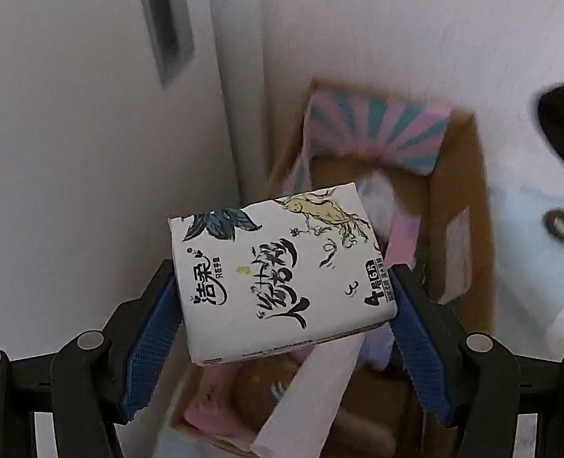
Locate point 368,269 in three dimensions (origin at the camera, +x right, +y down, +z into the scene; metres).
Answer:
(0.025, 0.012, 0.107)

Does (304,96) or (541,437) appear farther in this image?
(304,96)

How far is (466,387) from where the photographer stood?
6.7 centimetres

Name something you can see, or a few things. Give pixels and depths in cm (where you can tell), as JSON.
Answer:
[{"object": "open cardboard box", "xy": [459, 192]}, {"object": "white tissue pack", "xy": [281, 276], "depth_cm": 10.7}, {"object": "white paper strip", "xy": [317, 409]}, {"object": "dark ring", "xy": [559, 222]}]

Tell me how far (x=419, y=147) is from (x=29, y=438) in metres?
0.437

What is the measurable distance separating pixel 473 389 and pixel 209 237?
0.084m

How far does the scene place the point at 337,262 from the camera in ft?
0.356

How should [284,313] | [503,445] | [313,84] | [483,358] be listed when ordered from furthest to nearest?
1. [313,84]
2. [284,313]
3. [483,358]
4. [503,445]

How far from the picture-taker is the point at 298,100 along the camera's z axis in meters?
0.418

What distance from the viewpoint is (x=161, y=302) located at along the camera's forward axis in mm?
96

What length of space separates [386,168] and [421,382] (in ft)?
1.296

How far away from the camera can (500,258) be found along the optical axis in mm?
390

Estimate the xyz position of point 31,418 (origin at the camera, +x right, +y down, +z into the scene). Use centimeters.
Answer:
(-5.9, 4.7, 6.6)

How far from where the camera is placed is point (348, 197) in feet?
0.379

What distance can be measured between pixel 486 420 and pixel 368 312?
51mm

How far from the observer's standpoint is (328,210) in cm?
11.4

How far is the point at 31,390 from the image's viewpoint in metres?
0.064

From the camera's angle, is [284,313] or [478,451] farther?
[284,313]
